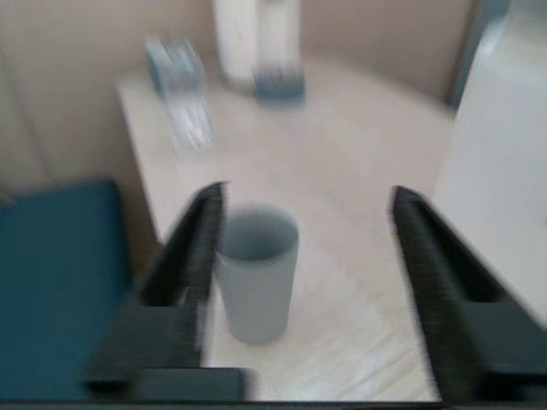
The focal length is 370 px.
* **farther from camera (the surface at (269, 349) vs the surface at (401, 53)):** The surface at (401, 53).
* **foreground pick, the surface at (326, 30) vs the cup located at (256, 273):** The cup located at (256, 273).
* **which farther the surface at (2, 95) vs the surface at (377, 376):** The surface at (2, 95).
